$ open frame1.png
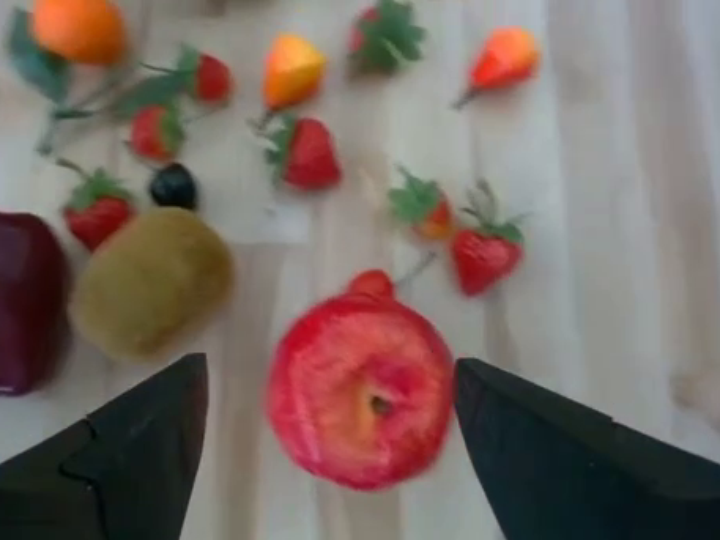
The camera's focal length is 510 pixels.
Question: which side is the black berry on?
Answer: left

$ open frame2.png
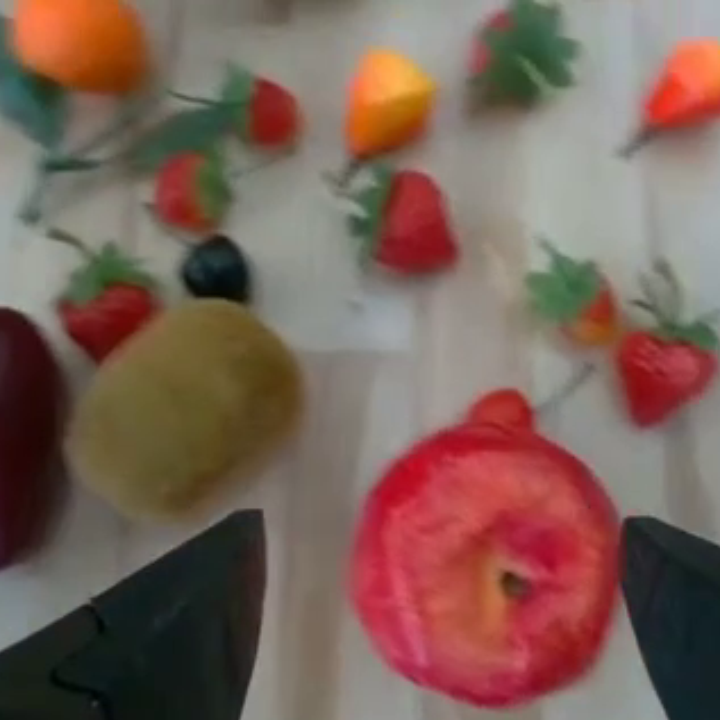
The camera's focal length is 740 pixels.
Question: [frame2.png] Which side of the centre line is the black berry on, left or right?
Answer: left

